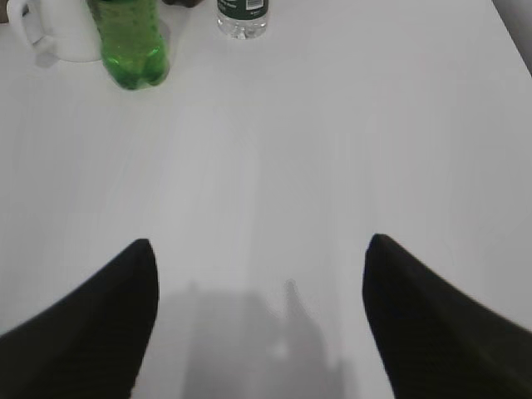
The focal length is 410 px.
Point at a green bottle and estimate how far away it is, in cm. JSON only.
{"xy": [134, 51], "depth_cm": 36.3}
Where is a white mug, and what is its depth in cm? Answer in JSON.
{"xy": [71, 37], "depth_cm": 38.8}
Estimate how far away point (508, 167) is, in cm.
38.2
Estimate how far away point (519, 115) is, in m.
0.419
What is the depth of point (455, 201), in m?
0.358
